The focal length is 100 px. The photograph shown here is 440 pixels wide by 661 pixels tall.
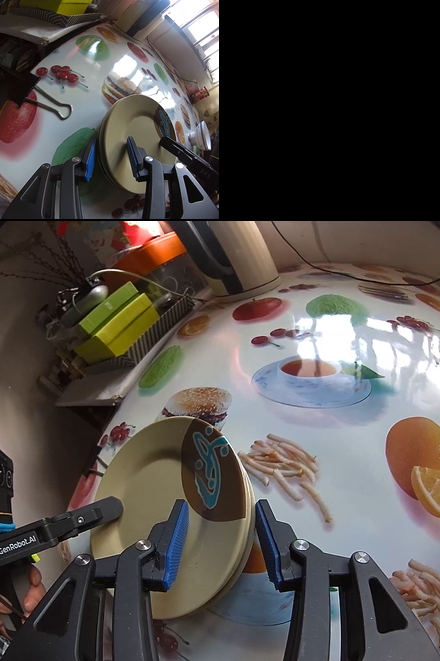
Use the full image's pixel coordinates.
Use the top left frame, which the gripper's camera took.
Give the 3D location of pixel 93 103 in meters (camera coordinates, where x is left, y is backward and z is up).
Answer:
(0.023, -0.149, 0.009)

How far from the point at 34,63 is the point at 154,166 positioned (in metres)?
0.530

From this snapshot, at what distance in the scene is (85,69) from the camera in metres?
0.166

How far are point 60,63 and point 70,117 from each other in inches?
3.70

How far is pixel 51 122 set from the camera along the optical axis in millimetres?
110

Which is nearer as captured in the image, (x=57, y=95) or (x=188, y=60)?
(x=57, y=95)

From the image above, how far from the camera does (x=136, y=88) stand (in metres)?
0.213

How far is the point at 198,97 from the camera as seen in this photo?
446 millimetres

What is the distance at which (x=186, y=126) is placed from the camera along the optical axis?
0.982 feet

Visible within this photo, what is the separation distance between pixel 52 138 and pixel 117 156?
7.6cm

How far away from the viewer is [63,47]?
0.523ft

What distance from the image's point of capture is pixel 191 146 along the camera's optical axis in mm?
277

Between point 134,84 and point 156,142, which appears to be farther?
point 134,84

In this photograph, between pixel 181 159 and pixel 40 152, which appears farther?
pixel 181 159

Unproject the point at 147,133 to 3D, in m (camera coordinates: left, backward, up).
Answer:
(-0.058, -0.148, -0.037)

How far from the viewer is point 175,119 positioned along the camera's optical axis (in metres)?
0.264

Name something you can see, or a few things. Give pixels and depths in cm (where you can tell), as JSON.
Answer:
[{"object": "bowl", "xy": [202, 135]}, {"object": "binder clip", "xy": [32, 94], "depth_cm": 10.8}]

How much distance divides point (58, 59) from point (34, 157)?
151mm
